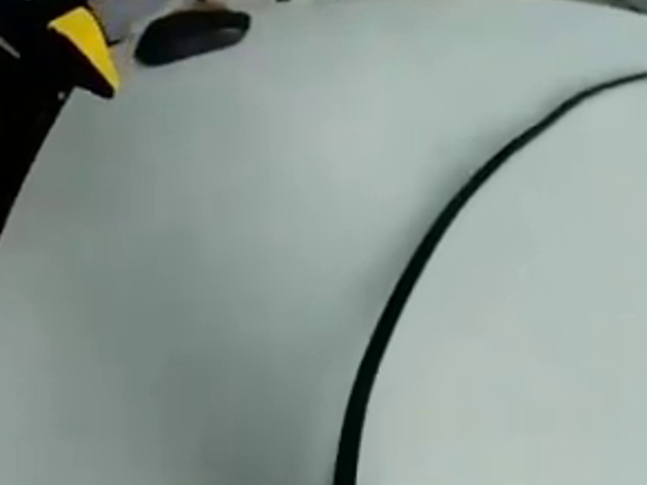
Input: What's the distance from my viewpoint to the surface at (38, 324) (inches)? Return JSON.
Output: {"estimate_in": 7.2}
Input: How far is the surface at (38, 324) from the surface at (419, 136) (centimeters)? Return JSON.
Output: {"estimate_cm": 21.0}
